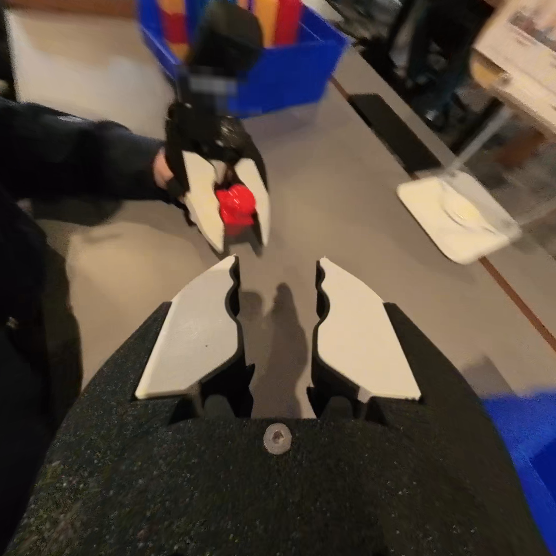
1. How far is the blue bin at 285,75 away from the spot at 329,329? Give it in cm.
48.2cm
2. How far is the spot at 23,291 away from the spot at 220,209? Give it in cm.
18.3cm
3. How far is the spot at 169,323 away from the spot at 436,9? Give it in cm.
260.4cm
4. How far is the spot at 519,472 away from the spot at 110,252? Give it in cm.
51.1cm
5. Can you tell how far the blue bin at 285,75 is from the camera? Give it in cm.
39.7cm
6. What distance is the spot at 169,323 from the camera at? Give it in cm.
8.2cm
